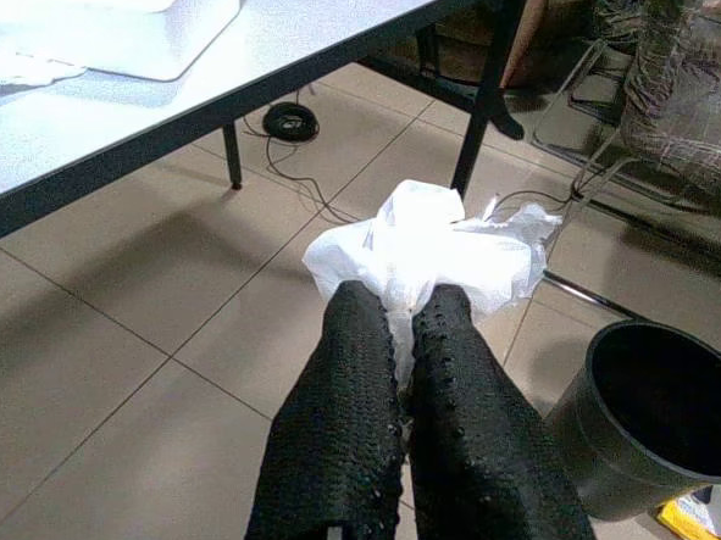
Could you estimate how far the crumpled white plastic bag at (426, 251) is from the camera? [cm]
Roughly 8.9 cm.
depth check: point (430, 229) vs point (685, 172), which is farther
It's point (685, 172).
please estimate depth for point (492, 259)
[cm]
Approximately 9.5 cm.
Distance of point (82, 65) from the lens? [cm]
Depth: 23.3 cm.
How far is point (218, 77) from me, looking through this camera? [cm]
It's roughly 24.2 cm from the lens.
